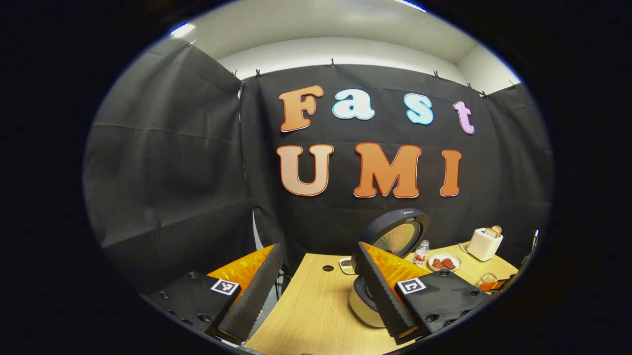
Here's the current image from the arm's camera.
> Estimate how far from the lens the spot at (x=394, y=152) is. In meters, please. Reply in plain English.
The camera sees the spot at (x=394, y=152) at a depth of 0.762 m.
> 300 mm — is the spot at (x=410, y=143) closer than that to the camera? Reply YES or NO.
NO.
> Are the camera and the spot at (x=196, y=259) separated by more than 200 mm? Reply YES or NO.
YES.
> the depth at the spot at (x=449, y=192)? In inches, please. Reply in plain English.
The estimated depth of the spot at (x=449, y=192) from the camera is 27.5 in.
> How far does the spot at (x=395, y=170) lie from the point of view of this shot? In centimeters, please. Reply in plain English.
The camera is separated from the spot at (x=395, y=170) by 76.3 cm.
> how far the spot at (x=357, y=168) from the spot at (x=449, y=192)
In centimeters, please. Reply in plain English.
The segment joining the spot at (x=357, y=168) and the spot at (x=449, y=192) has a length of 60.9 cm.
